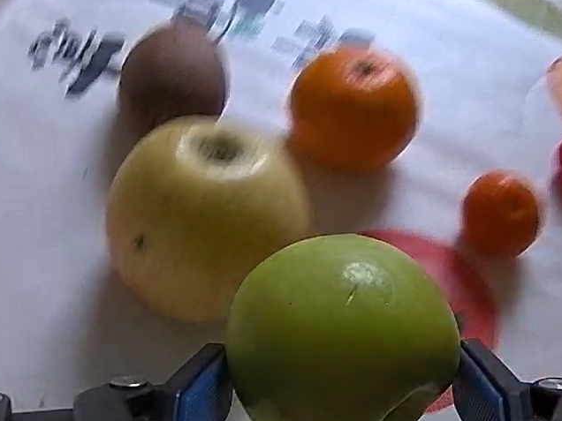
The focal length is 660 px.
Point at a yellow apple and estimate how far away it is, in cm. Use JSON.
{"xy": [206, 214], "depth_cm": 20.6}
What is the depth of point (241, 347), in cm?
12.7
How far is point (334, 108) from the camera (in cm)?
27.8
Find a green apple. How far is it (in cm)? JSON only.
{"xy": [343, 360], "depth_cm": 11.8}
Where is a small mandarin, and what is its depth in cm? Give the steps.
Pixel: (502, 214)
Edges: (497, 261), (505, 172)
Size in pixels = sqrt((505 - 497)**2 + (261 - 172)**2) = 89 px
True size ~ 3.9 cm
Depth = focal length * true size / size in pixels = 660 * 3.9 / 89 = 28.9 cm
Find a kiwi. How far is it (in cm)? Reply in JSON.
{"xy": [172, 78], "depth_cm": 27.2}
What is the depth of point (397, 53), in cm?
36.1
